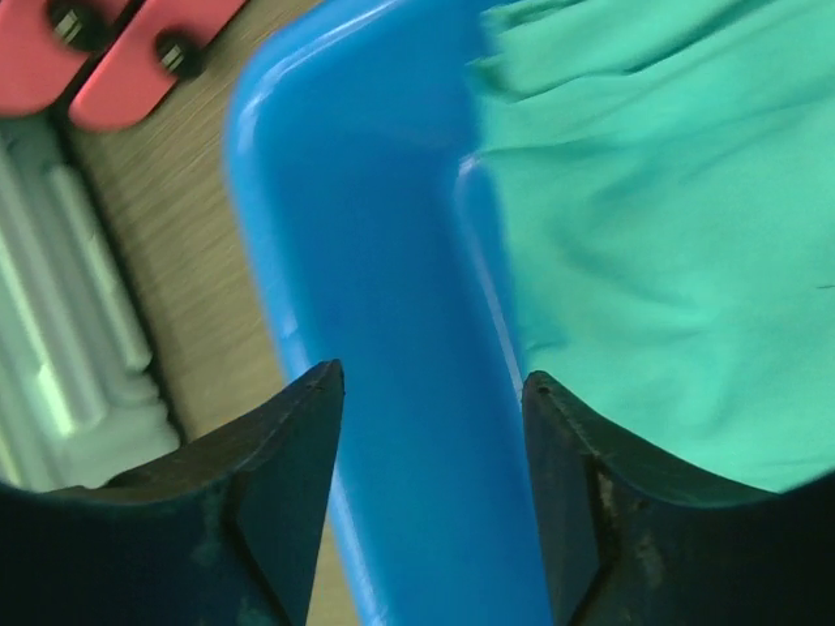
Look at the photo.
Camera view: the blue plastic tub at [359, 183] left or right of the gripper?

Left

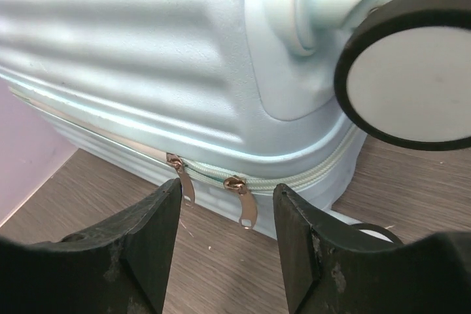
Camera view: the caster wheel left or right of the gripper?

Right

